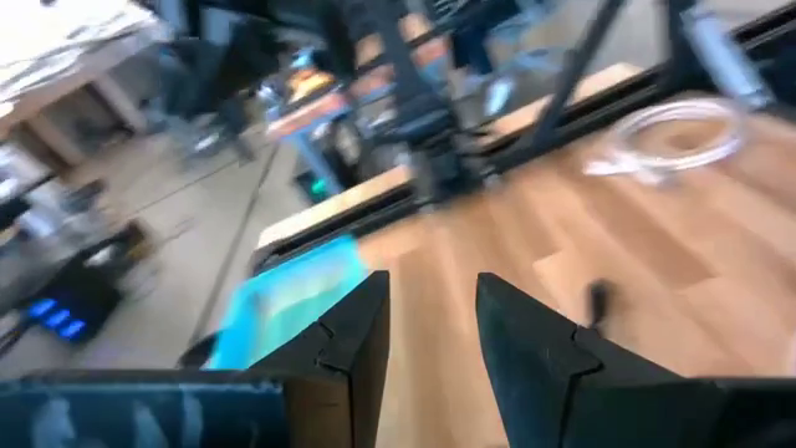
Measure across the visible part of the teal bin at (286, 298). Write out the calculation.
Actual size: about 21.0 cm
Edge pixels: (217, 344), (357, 251)
Size in the image = sqrt((357 - 217)^2 + (344 - 251)^2) = 168 px
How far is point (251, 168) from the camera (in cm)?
436.3
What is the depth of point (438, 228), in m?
0.594
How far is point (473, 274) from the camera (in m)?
0.488
